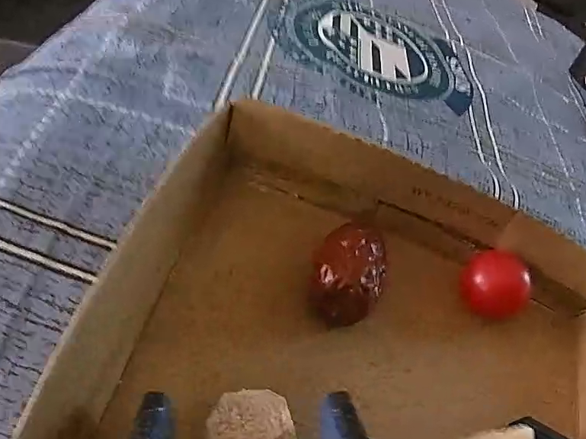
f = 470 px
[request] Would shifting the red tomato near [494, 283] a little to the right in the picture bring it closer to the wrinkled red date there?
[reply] No
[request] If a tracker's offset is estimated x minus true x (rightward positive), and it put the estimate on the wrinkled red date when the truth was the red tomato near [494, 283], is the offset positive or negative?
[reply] Negative
